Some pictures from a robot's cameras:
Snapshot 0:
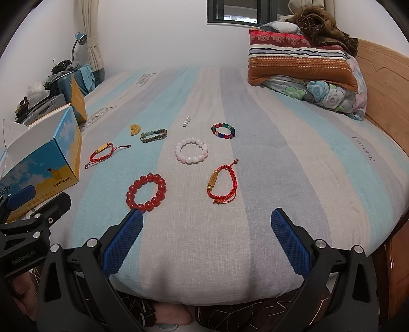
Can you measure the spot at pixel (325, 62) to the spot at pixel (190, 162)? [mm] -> 854mm.
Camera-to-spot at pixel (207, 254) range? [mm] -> 177mm.
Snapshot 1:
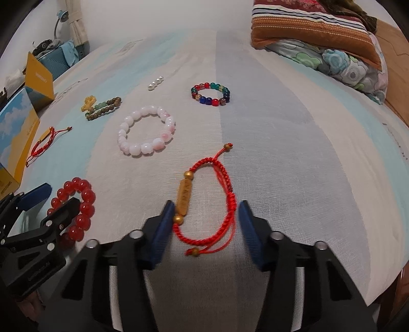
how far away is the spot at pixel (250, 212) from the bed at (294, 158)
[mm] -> 85mm.
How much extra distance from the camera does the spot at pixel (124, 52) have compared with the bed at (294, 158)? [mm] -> 447mm.
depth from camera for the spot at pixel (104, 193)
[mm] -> 118mm.
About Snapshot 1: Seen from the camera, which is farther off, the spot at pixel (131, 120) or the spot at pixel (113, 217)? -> The spot at pixel (131, 120).
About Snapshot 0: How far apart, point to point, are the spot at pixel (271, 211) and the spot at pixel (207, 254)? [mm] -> 113mm.
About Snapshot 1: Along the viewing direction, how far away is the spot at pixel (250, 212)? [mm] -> 100mm.
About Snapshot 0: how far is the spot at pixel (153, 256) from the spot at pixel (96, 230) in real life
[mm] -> 108mm.
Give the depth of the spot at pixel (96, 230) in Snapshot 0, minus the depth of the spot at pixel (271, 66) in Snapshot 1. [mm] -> -193mm.
